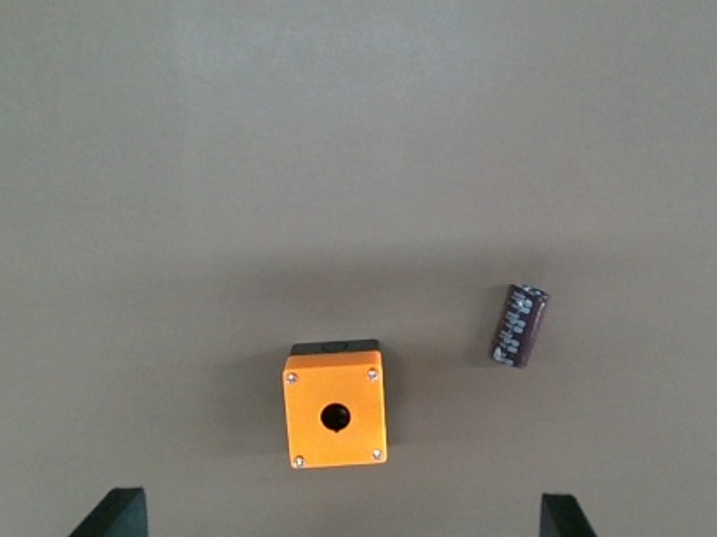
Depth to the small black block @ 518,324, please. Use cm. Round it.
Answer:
51cm
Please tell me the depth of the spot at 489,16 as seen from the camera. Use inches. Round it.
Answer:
19in
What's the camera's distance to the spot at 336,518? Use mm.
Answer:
576mm
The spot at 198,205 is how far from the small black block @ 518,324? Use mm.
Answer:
264mm
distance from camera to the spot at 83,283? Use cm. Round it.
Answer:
54cm
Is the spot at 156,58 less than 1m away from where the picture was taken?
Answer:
Yes
